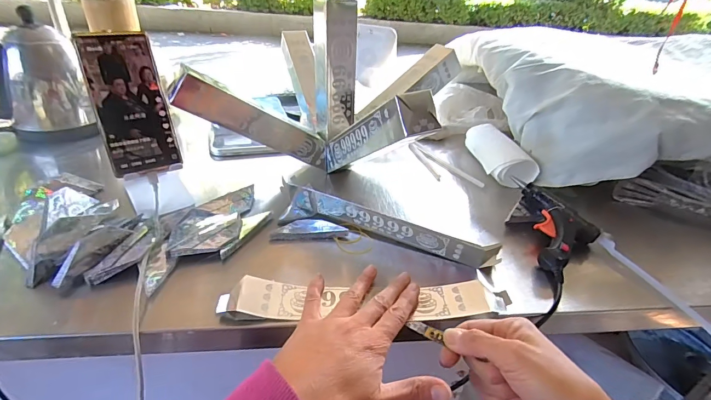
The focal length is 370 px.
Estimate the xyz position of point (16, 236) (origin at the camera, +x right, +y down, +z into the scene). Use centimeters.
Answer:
(-33.0, 3.6, 35.9)

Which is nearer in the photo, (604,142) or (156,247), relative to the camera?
(156,247)

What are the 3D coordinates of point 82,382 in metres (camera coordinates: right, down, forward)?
(-0.354, 0.238, 0.481)

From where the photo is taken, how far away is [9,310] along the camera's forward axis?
1.080ft

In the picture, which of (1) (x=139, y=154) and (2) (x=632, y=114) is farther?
(2) (x=632, y=114)

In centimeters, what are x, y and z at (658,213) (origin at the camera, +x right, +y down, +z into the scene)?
(43.5, 1.9, 53.0)

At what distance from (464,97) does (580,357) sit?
762mm

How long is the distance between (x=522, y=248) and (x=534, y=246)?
0.59 inches

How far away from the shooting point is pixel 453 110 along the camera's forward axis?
2.327 ft

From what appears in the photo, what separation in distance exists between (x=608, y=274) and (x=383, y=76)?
579mm

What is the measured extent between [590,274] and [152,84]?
0.56 meters

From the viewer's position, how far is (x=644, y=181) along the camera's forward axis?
0.51 meters

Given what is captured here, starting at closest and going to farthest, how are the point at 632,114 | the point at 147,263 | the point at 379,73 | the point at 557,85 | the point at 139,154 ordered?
the point at 147,263
the point at 139,154
the point at 632,114
the point at 557,85
the point at 379,73

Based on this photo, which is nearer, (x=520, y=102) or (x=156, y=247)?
(x=156, y=247)

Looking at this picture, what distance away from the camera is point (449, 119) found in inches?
27.58

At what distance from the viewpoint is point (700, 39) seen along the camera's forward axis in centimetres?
83.6

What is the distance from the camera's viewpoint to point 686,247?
0.55m

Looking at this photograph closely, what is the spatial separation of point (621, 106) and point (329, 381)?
1.684 ft

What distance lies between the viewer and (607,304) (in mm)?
417

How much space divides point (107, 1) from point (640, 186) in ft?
2.85

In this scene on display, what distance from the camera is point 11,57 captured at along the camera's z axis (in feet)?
1.68

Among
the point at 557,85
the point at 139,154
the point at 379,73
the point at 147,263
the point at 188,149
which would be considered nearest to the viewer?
the point at 147,263

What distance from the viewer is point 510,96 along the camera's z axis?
577 mm
